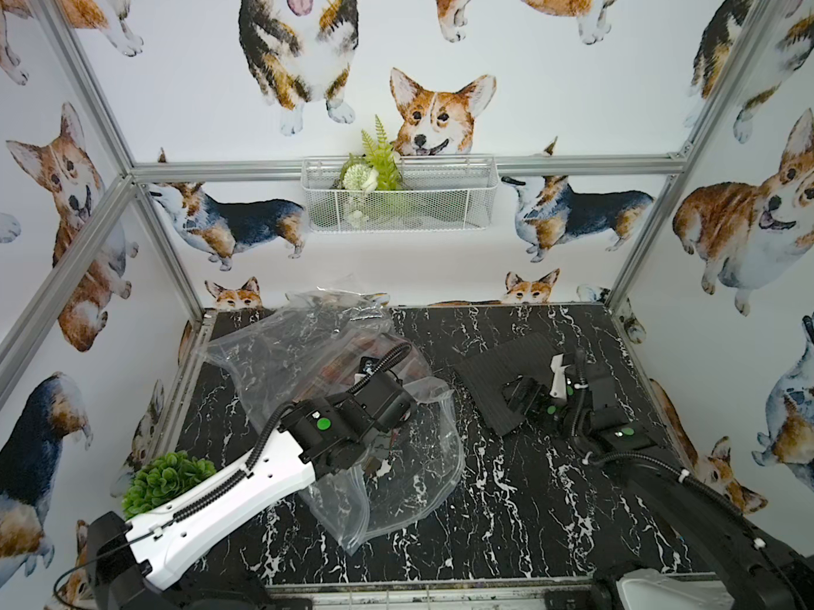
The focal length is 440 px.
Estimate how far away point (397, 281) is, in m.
1.222
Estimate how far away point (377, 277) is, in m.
1.218
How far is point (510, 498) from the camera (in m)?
0.894
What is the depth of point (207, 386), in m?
1.079
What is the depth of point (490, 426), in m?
0.983
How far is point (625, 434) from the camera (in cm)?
60.5
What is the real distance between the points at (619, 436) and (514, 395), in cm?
19.3
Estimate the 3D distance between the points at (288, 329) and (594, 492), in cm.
82.1
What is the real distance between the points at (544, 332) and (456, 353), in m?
0.257
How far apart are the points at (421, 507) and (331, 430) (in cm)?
47.1
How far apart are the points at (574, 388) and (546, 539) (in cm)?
36.7
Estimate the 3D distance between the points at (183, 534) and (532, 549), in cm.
65.8
